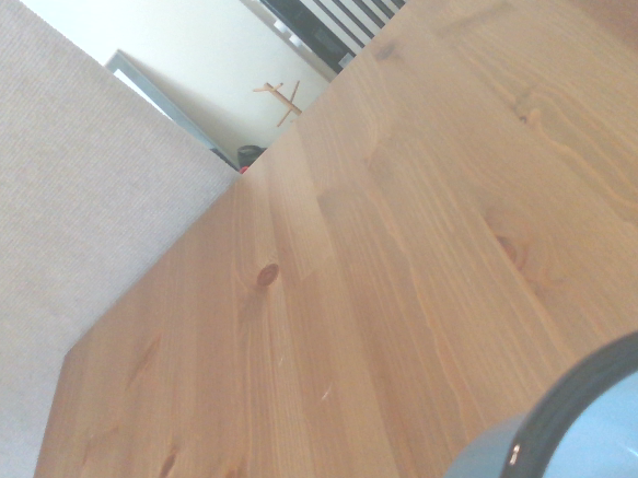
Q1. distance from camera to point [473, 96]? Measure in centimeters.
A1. 41.6

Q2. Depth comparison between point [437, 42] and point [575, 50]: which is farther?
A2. point [437, 42]

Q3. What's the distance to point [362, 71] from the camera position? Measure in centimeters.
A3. 56.7

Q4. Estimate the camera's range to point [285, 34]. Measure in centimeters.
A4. 192.3

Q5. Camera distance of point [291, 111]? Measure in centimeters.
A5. 207.7

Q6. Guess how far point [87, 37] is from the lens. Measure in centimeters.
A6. 192.4

